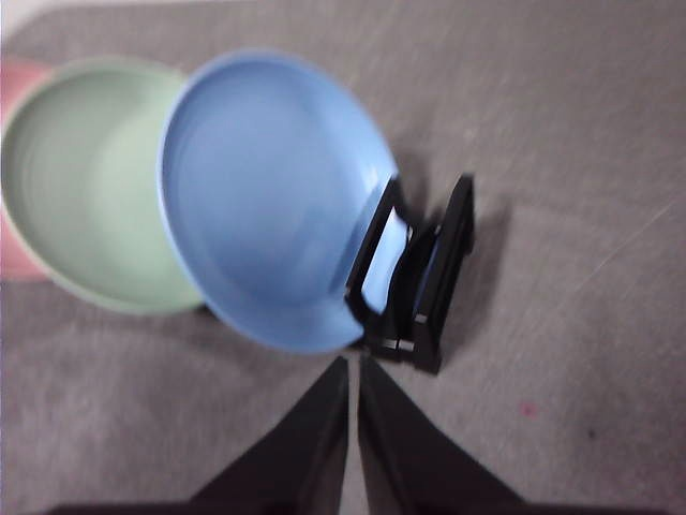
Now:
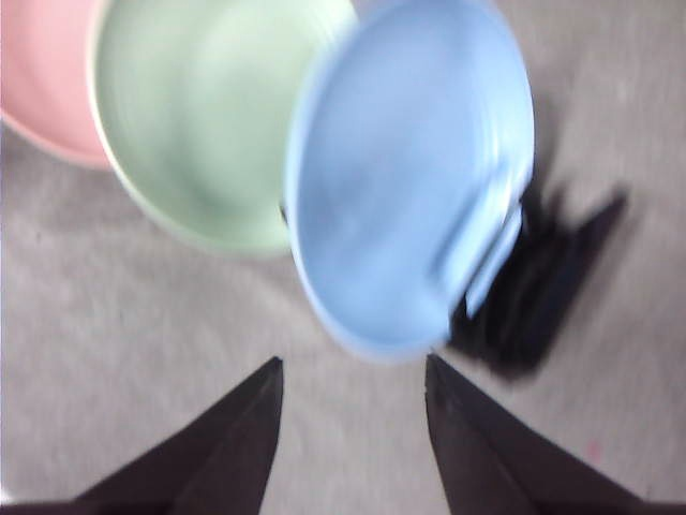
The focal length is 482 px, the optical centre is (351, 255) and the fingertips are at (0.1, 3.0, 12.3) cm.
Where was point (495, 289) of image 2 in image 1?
[394, 286]
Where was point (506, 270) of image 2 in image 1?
[400, 271]
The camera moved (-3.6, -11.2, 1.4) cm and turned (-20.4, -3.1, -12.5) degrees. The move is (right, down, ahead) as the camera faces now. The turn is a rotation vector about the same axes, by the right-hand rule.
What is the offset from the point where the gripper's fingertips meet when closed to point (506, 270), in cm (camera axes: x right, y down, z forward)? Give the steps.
Same point in image 1: (400, 271)
Lens distortion: small
Without the rotation = (400, 271) rotated by (20.4, 3.1, 12.5) degrees = (444, 109)
Disparity in y = 109 − 270 = -161 px
Pixels from centre = 109 − 255 = -146 px
Depth = (focal length × move down − pixels from centre × move ahead) / disparity = (482 × (-11.2) − (-146) × 1.4) / (-161) = (-5398.4 − (-204.4)) / (-161) = -5194 / (-161) = 32.3 cm
Right of the camera = (x − centre x) × depth / focal length = (506 − 351) × 32.3 / 482 = 10.4 cm
Down from the camera = (y − centre y) × depth / focal length = (270 − 255) × 32.3 / 482 = 1.0 cm
Offset = (right, down, depth) − fingertips = (10.4, 1.0, 32.3) − (0.1, 3.0, 12.3) = (10.3, -2.0, 20.0) cm
Between the fingers? no
